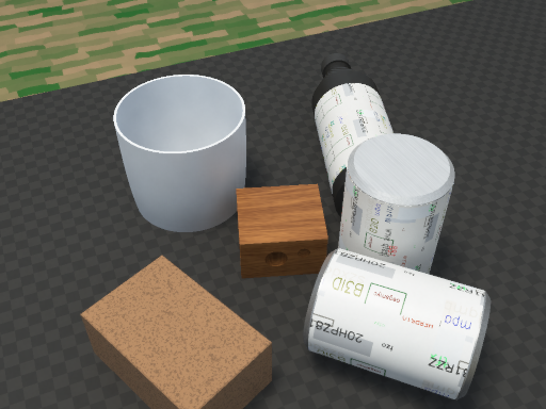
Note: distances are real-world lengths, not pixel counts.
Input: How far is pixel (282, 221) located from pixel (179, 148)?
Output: 6 inches.
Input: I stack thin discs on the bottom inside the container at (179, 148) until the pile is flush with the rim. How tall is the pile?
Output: 3 inches.
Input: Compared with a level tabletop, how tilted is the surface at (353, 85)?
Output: 2°.
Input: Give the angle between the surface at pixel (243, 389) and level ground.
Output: 90°.
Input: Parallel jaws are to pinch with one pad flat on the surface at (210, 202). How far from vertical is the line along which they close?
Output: 87°.
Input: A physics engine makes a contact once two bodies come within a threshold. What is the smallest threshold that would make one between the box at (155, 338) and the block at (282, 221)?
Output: 2 inches.
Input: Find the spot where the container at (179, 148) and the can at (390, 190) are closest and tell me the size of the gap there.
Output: 4 inches.
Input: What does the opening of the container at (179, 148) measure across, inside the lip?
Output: 4 inches.
